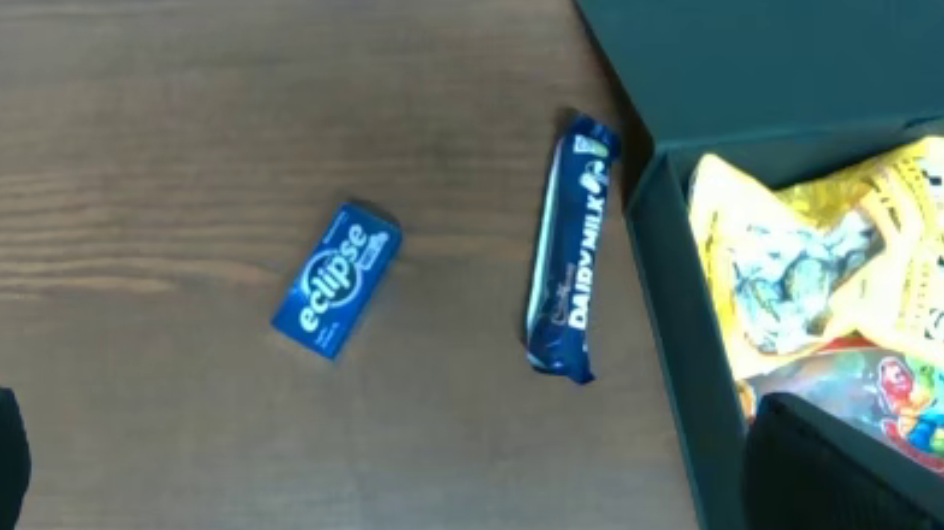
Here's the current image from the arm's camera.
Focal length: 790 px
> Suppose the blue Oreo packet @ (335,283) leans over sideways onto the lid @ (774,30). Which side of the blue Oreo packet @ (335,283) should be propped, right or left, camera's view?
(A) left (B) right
(B)
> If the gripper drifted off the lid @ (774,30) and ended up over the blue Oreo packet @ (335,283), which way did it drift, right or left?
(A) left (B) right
(A)
